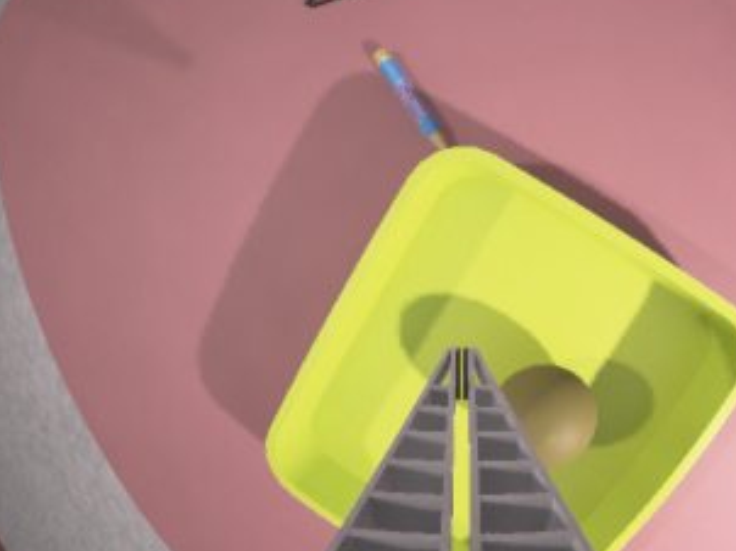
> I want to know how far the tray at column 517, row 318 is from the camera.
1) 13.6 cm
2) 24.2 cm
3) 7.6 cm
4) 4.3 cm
2
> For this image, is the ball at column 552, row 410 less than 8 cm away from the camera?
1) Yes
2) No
2
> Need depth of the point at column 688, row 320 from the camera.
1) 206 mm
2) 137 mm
1
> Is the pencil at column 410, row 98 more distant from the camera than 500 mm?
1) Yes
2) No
2
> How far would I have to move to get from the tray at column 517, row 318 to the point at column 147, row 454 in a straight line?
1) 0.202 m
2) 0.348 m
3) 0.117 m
2
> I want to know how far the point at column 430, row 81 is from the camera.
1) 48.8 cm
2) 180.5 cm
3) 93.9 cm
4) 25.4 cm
4
